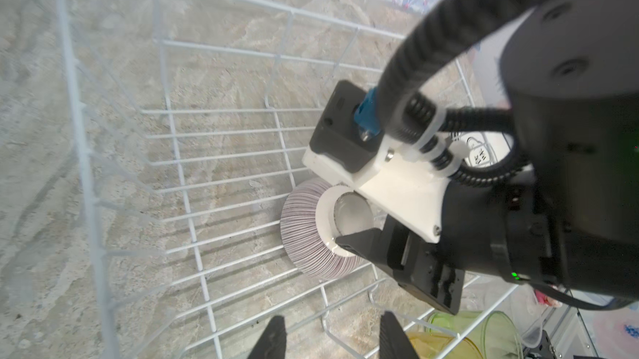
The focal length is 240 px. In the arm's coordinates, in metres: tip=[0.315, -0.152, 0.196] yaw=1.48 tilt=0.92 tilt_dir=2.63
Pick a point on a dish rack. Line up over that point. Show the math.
Dish rack: pixel (192, 170)
Where the gripper would land: (239, 301)
Gap right in the image ≈ -0.062 m
Gap up in the image ≈ 0.123 m
Image right, in the arm's axes = (cos(yaw), sin(yaw)) = (cos(1.48), sin(1.48)) = (0.091, 0.996)
Image up, in the arm's axes = (-sin(yaw), cos(yaw)) = (-0.996, 0.091)
Move = gap right * image right + gap up * image up = -0.062 * (0.091, 0.996) + 0.123 * (-0.996, 0.091) = (-0.128, -0.051) m
New position = tip + move = (0.315, -0.152) + (-0.128, -0.051) = (0.187, -0.203) m
Length of the move = sqrt((-0.128)^2 + (-0.051)^2) = 0.138 m
Lined up to begin with (within 0.02 m)? 0.138 >= 0.02, so no
